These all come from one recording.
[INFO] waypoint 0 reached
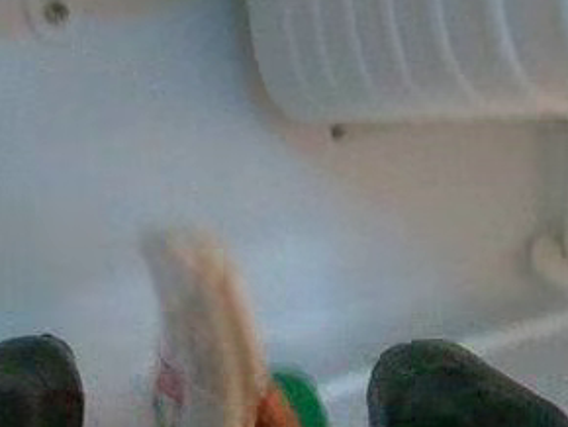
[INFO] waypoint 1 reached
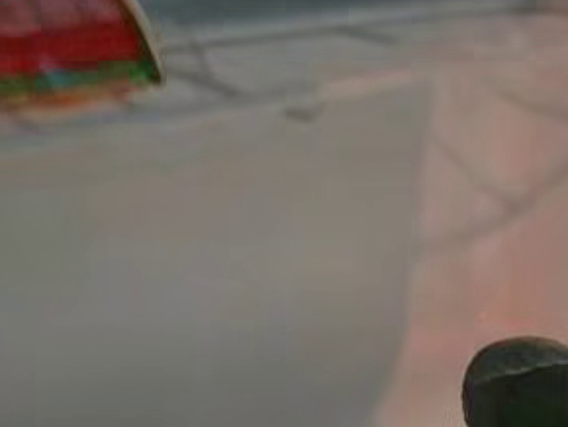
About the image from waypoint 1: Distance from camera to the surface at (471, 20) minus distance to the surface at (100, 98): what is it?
0.163 m.
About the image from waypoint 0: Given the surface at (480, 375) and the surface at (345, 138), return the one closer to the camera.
The surface at (480, 375).
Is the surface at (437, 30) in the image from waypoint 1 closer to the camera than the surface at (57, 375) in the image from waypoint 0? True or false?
False.
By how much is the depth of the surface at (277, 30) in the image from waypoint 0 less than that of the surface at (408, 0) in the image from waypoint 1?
0.143 m.
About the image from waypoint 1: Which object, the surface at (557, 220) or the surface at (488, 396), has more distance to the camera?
The surface at (557, 220).
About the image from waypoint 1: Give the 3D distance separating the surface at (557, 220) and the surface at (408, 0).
0.137 m.
